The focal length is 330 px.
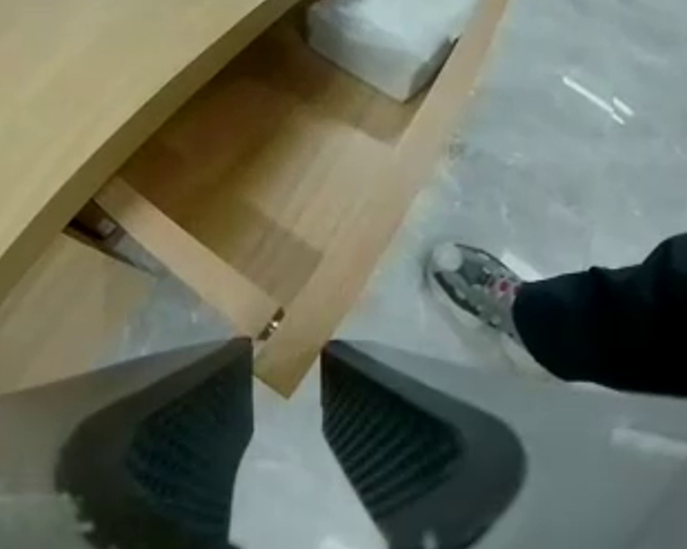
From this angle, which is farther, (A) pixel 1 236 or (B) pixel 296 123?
(B) pixel 296 123

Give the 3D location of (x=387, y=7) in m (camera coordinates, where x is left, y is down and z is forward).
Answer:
(-0.036, -0.166, 0.173)

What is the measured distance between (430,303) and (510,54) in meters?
0.643

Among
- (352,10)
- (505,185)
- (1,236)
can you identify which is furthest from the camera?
(505,185)

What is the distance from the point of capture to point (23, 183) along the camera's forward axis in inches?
3.25

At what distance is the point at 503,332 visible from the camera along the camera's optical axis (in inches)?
20.20

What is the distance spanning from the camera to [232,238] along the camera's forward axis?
176 mm

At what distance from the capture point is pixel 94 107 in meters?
0.091

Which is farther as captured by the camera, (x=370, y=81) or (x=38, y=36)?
(x=370, y=81)

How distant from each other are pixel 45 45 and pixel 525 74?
0.899m

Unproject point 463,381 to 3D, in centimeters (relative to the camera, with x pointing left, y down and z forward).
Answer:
(-3.0, 2.7, 8.7)

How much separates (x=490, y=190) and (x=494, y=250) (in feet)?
0.369

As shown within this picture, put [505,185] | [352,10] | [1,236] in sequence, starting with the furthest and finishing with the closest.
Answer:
[505,185] > [352,10] > [1,236]

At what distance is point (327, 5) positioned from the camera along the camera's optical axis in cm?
17.2

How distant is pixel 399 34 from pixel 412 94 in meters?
0.041

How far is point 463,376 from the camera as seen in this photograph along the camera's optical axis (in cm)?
8.9

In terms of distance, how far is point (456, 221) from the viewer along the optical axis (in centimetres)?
58.3

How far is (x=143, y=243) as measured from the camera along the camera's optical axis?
0.122 meters

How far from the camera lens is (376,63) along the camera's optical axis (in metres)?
0.187

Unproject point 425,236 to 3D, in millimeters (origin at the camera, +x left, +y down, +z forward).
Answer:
(-138, -60, 571)

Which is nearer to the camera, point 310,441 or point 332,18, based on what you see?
point 332,18

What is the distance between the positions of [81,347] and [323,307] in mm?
156

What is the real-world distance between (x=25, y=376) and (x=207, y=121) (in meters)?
0.188
